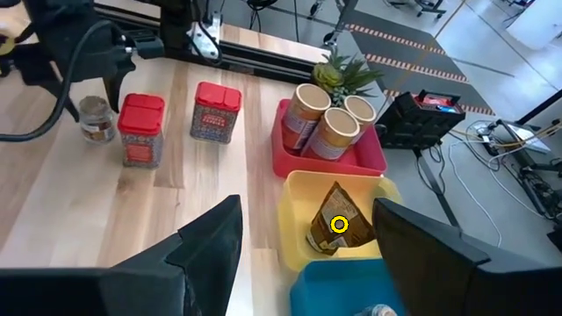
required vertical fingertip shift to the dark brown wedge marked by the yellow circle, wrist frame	Down: 15 cm
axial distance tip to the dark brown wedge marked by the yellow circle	23 cm
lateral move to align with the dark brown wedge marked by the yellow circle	Right: 6 cm
